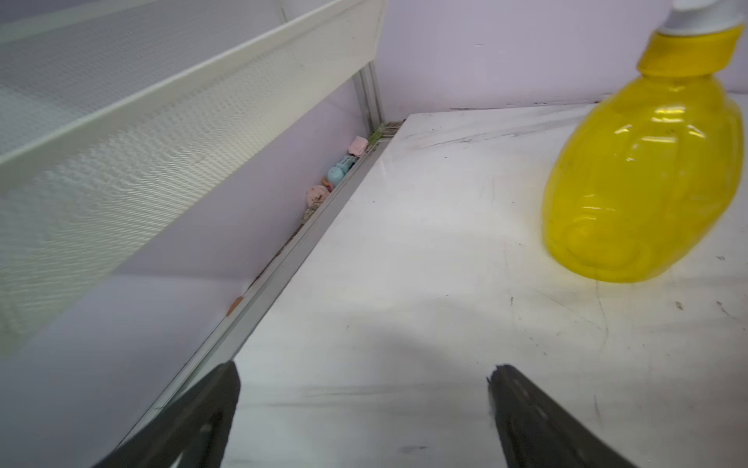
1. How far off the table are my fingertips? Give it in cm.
9.9 centimetres
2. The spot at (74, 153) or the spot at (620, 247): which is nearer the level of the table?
the spot at (620, 247)
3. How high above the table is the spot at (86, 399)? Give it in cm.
2.7 centimetres
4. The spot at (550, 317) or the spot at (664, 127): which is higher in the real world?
the spot at (664, 127)
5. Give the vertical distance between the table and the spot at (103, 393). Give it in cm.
1.9 centimetres
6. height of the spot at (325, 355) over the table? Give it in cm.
0.0 centimetres
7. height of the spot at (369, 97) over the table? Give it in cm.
4.4 centimetres
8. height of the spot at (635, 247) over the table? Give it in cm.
3.9 centimetres
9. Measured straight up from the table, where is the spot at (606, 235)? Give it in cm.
4.5 centimetres
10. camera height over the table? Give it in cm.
19.7 centimetres
